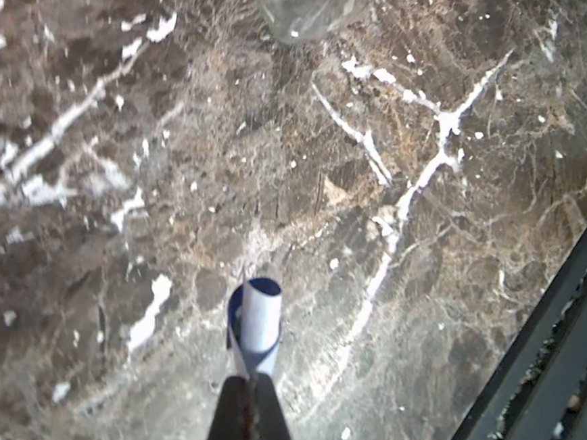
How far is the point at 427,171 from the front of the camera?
0.280 meters

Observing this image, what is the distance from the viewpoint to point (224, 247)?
0.705 ft

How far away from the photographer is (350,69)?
0.270 m

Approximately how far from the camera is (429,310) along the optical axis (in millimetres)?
261

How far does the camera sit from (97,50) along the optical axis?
0.202m

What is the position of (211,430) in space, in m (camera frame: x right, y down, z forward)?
(-0.013, 0.030, 0.076)

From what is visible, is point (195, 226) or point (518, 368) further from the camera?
point (518, 368)

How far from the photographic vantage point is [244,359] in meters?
0.093

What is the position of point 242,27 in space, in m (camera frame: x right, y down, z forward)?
(-0.029, -0.101, 0.241)

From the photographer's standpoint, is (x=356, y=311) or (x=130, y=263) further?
(x=356, y=311)

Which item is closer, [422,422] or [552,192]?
[422,422]

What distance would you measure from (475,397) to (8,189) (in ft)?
0.803

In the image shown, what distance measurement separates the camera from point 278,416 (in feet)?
0.262

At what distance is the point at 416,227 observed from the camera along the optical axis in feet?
0.879

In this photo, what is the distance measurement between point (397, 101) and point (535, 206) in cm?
11.4

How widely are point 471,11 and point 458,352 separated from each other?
8.80 inches

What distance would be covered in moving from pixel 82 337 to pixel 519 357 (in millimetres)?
231

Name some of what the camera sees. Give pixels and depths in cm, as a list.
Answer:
- curled white-and-blue paper label (257, 324): 9.3 cm
